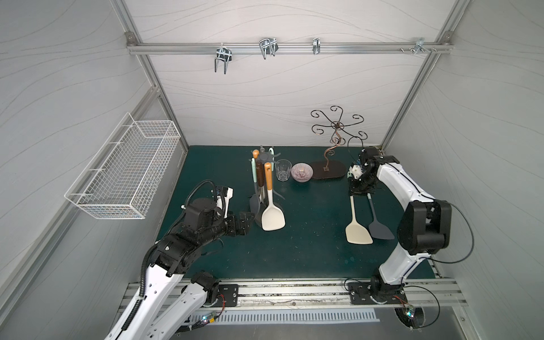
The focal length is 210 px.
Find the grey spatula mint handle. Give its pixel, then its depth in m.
(375, 227), 0.922 m
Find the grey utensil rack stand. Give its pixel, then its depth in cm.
(265, 157), 64.8 cm
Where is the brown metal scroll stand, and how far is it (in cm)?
(326, 169), 111.1 cm
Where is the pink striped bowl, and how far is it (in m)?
(302, 172), 1.101 m
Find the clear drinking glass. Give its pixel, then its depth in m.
(282, 166), 1.085 m
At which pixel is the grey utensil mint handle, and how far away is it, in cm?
(254, 199), 88.5 cm
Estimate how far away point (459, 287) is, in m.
0.77
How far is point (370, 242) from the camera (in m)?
0.78
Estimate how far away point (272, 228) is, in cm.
83.1
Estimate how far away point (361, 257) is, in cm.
84.4
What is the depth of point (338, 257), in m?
0.84
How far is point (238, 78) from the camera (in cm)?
93.3
